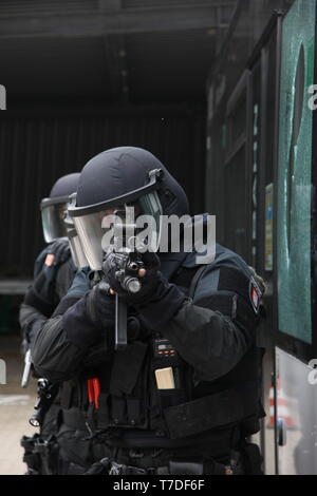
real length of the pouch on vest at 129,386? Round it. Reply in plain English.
It comes to about 0.2 metres.
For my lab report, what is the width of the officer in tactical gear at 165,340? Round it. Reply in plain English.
roughly 0.6 metres
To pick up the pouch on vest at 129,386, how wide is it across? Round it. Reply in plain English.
Probably around 0.1 metres.
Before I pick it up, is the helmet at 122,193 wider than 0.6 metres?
nope
